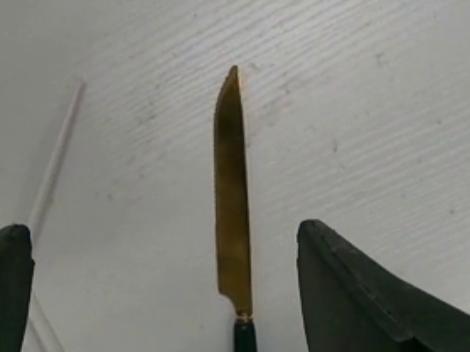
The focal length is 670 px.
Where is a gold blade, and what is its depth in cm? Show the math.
Pixel: (229, 162)
Endpoints: (227, 76), (235, 307)
Span in the image = √((235 - 227)² + (307 - 76)²) = 231 px
Physical span ≈ 10.6 cm
Distance = focal length × physical span / span in the image = 670 × 10.6 / 231 = 30.7 cm
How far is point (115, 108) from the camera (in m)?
0.31
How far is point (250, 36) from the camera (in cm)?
31.0
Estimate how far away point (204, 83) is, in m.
0.31
